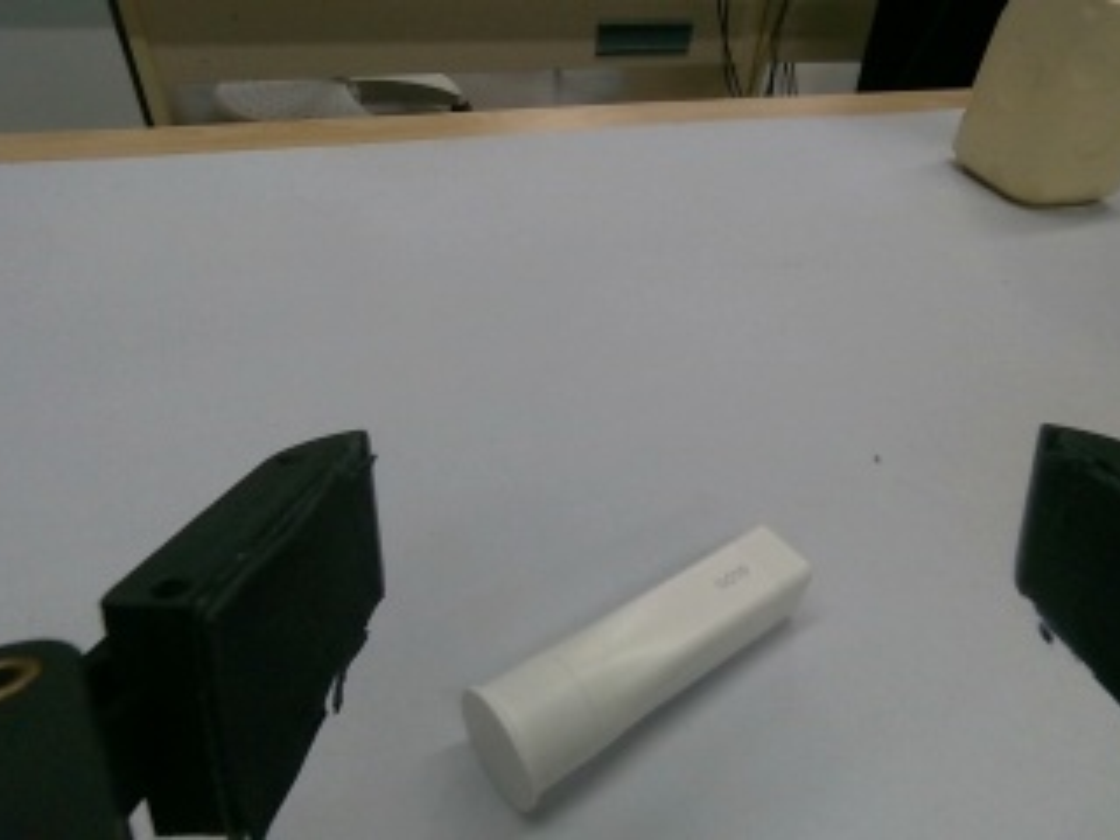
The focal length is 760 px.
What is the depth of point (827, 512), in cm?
23.8
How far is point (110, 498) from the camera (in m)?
0.214
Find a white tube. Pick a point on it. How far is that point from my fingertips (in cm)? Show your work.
Where the fingertips would meet: at (681, 470), depth ≈ 11.4 cm
White tube: at (547, 715), depth ≈ 15.6 cm
Ahead = object depth - fingertip depth = 15.6 - 11.4 = 4.2 cm
Right of the fingertips ≈ -2.4 cm
Down from the fingertips ≈ 5.3 cm
Straight-line distance = sqrt(ahead^2 + right^2 + down^2) = sqrt(4.2^2 + (-2.4)^2 + 5.3^2) = 7.2 cm
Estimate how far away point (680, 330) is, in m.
0.307
